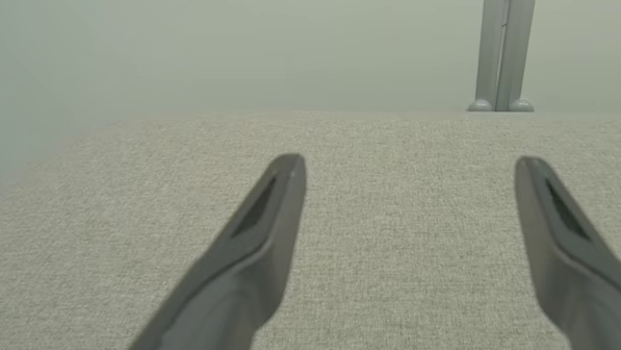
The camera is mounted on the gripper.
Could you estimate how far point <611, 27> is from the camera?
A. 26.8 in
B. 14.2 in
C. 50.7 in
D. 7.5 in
A
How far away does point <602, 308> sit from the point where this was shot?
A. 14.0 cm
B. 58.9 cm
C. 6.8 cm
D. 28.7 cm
C
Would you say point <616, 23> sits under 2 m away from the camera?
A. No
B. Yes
B
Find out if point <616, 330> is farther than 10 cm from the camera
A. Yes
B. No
B
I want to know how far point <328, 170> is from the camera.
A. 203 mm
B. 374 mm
B
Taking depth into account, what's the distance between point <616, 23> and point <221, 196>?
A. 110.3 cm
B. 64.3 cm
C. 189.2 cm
B
